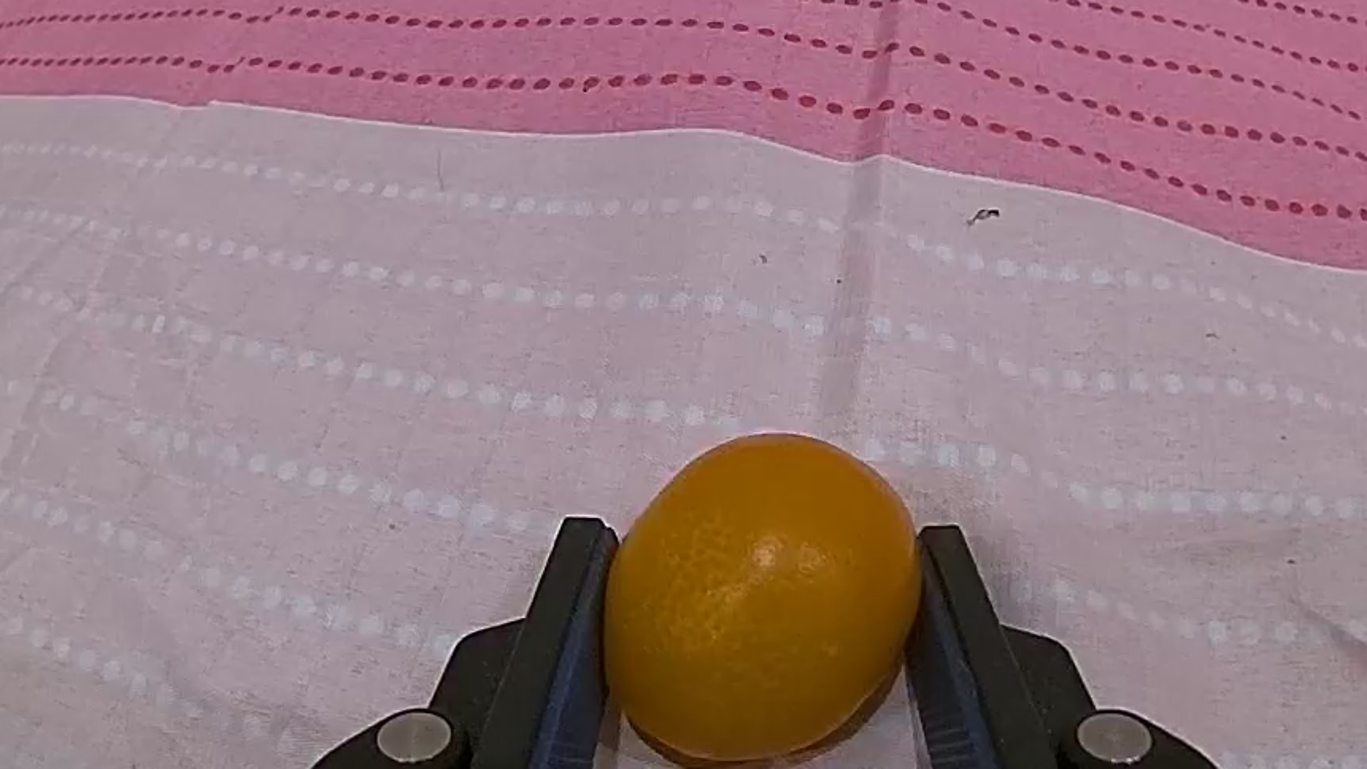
estimated depth of the orange fruit = 0.10 m
the orange fruit physical width = 0.03 m
